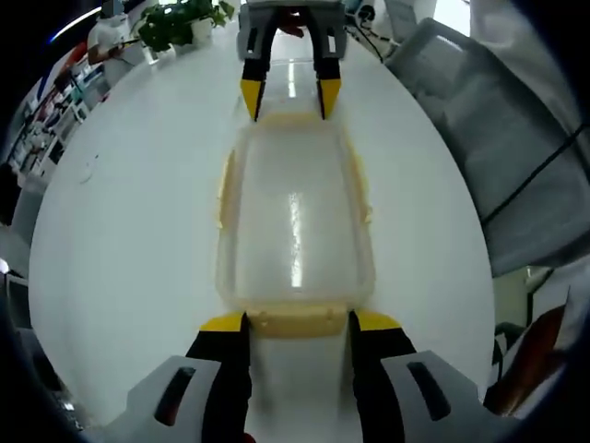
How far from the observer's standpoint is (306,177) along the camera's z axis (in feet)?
0.540

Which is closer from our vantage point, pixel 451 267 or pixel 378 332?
pixel 378 332

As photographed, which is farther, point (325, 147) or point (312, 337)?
point (325, 147)

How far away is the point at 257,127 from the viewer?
0.628 ft

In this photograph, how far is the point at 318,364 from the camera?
0.108 metres

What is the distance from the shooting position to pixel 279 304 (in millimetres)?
125

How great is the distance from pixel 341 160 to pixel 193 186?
14.2 centimetres

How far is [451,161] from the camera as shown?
0.179 m

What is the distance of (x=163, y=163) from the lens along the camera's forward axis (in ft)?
0.585

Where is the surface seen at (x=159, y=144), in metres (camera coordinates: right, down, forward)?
(-0.185, -0.101, 0.193)

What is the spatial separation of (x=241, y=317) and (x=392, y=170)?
0.175m

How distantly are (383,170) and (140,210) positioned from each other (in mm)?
249

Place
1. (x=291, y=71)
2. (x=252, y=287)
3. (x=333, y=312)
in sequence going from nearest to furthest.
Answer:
(x=333, y=312)
(x=252, y=287)
(x=291, y=71)

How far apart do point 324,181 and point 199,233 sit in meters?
0.113

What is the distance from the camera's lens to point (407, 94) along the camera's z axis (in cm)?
23.6

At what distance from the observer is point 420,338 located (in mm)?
110

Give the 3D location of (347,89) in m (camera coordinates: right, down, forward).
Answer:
(0.067, -0.187, 0.228)

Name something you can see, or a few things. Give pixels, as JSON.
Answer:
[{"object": "potted plant", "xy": [180, 20]}]
